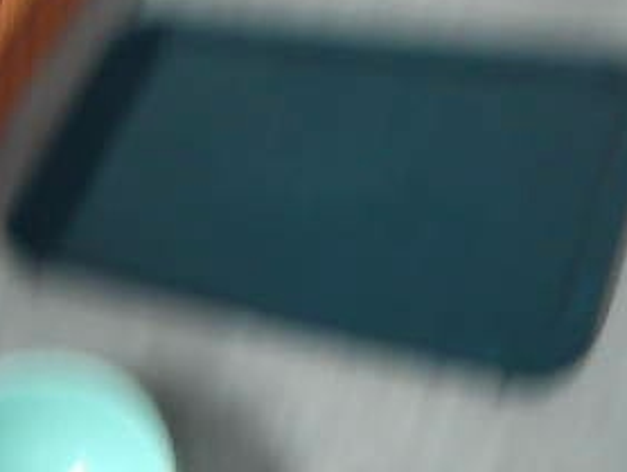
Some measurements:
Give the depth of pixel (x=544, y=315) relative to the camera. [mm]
384 millimeters

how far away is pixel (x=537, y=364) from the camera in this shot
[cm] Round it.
37 centimeters

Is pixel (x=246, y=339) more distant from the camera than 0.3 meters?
yes

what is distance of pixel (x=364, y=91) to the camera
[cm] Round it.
46 centimeters

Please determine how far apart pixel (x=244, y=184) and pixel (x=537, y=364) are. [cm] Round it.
16 centimeters

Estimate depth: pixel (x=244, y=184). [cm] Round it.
45 centimeters

